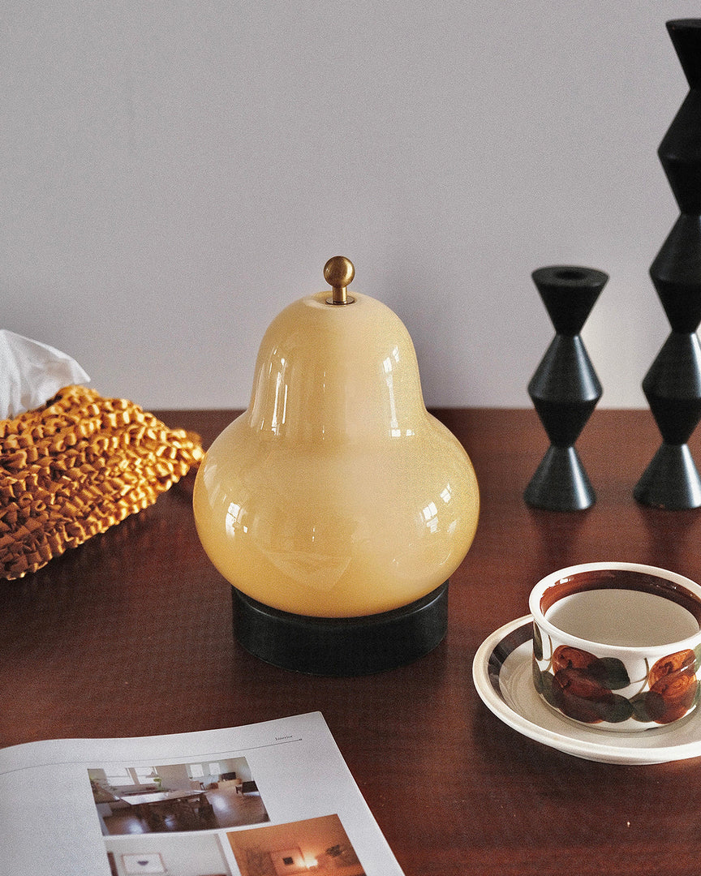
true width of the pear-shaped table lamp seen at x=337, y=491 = 0.169 meters
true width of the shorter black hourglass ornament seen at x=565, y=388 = 0.055 meters
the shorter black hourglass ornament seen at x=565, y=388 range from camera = 1.077 meters
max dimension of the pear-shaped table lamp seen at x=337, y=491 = 0.246 meters
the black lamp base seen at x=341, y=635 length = 0.128 meters
